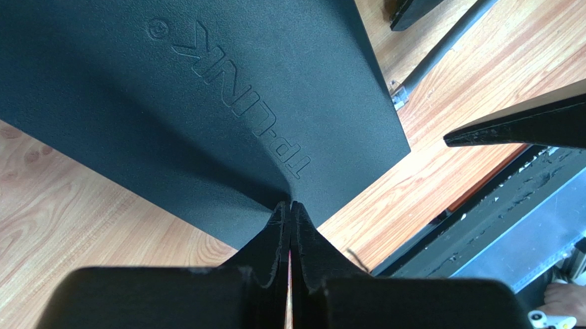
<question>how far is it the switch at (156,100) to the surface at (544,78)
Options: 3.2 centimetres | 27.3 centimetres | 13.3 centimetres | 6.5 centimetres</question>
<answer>27.3 centimetres</answer>
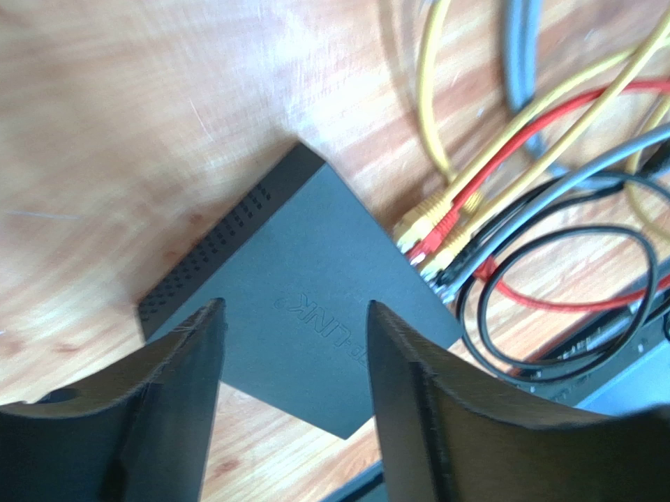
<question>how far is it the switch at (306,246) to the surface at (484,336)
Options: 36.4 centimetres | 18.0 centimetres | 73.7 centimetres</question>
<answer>18.0 centimetres</answer>
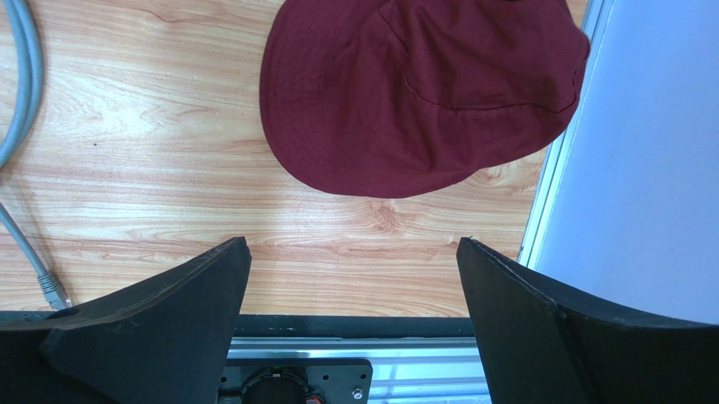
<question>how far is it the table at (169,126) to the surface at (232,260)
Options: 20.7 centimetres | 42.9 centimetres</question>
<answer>20.7 centimetres</answer>
